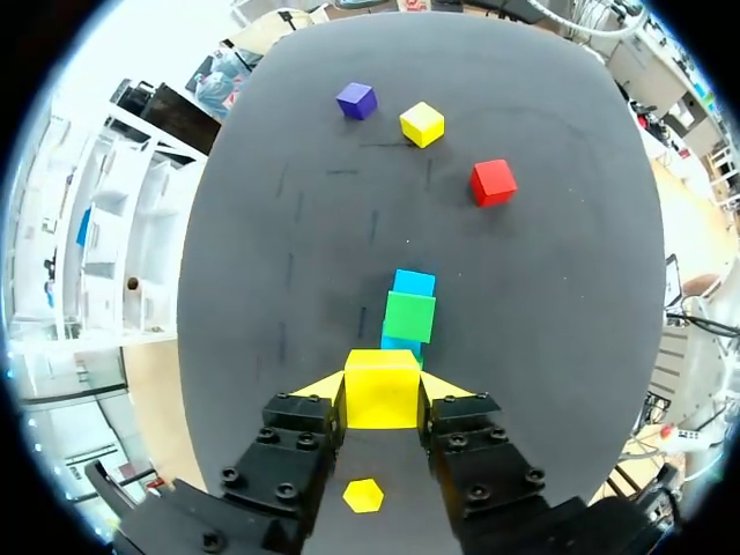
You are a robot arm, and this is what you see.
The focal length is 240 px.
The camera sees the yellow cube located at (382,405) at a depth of 10 centimetres.
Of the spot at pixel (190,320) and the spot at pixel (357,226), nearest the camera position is the spot at pixel (357,226).
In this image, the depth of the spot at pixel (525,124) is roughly 19 centimetres.
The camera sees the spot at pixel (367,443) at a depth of 21 centimetres.
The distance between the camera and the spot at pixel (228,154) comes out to 27 centimetres.
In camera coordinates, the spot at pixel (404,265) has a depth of 21 centimetres.
